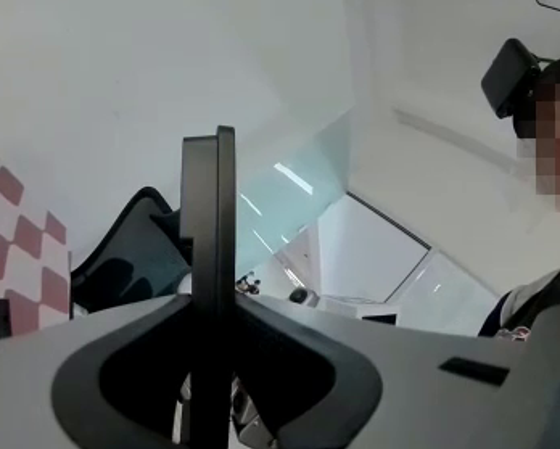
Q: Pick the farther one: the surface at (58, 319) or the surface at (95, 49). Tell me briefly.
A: The surface at (95, 49) sits farther back.
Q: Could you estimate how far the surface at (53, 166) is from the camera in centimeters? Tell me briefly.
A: Its depth is about 71.9 cm.
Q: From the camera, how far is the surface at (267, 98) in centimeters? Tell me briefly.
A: Around 123.2 cm.
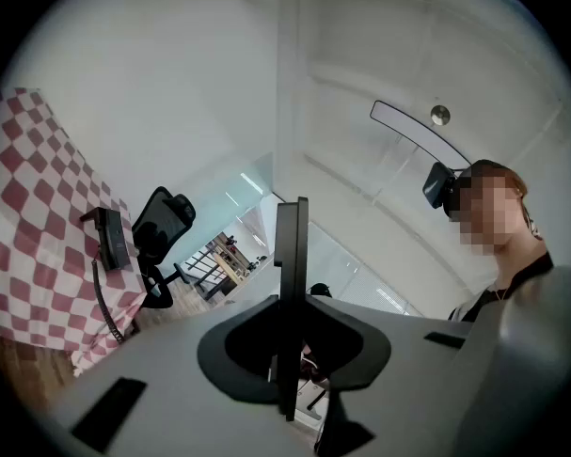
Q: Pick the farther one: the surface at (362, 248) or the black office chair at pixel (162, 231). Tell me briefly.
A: The surface at (362, 248) sits farther back.
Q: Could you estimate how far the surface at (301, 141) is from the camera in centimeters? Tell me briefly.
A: Its depth is about 248.3 cm.
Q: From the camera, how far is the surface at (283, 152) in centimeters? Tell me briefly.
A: Around 238.8 cm.
